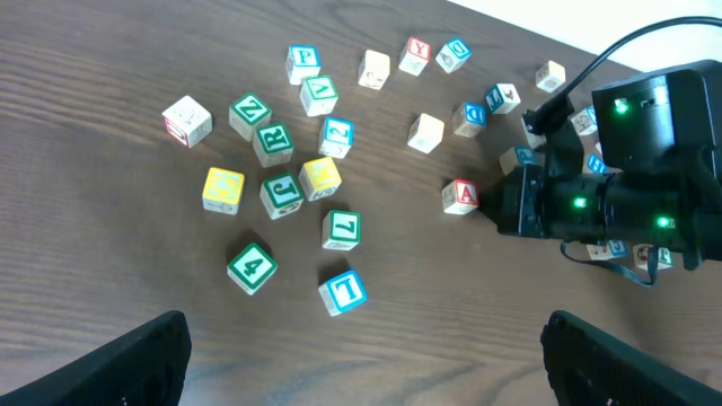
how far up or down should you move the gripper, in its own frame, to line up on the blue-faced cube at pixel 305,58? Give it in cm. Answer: 3.9 up
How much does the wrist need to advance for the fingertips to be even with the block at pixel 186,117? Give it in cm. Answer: 26.3
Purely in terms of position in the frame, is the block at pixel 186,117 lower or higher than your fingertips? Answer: higher
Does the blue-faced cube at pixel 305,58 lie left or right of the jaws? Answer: left
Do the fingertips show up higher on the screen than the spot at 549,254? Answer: no
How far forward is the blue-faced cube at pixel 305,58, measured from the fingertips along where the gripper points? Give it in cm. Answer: 36.2
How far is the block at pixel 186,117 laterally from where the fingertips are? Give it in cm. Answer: 16.2 to the left
